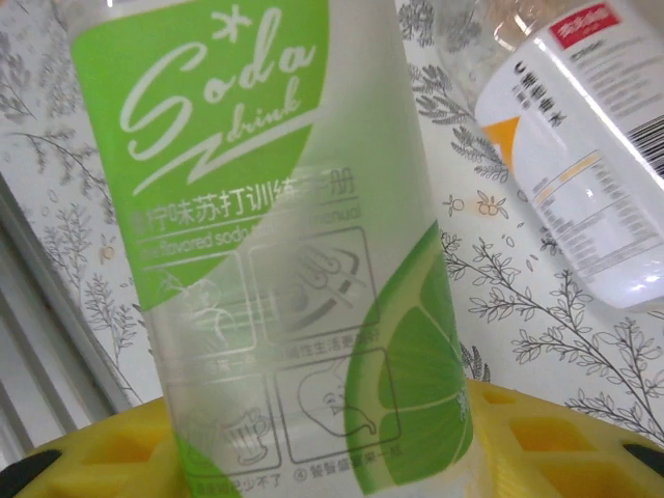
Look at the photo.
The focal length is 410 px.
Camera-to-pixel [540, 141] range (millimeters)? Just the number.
151
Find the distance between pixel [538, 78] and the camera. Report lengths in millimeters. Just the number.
143
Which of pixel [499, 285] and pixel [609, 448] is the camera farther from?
pixel [499, 285]
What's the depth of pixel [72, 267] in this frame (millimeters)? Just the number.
256
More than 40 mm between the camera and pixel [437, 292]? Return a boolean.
True
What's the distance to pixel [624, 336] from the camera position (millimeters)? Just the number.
177
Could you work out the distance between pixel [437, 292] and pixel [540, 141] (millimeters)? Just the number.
117
